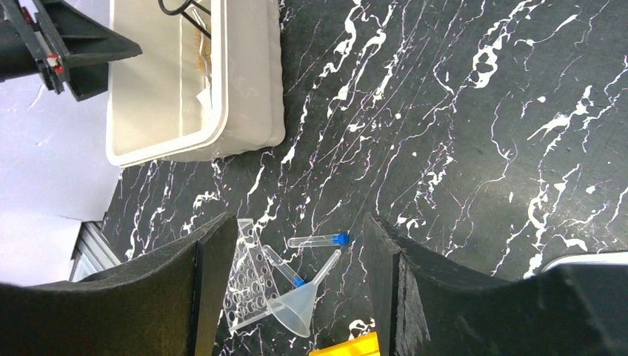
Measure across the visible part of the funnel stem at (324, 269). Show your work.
Actual span ≈ 5.0 cm
Edges: (314, 283), (340, 250)
Span in the image = √((340 - 314)² + (283 - 250)²) = 42 px
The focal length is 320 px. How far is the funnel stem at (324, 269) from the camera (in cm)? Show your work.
Depth = focal length · actual span / span in the image = 320 · 5.0 / 42 = 38.1 cm
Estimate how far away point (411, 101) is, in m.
0.36
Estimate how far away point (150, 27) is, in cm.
44.6
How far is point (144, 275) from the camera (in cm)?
7.5
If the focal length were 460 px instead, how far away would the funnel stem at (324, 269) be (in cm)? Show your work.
Depth = focal length · actual span / span in the image = 460 · 5.0 / 42 = 54.8 cm
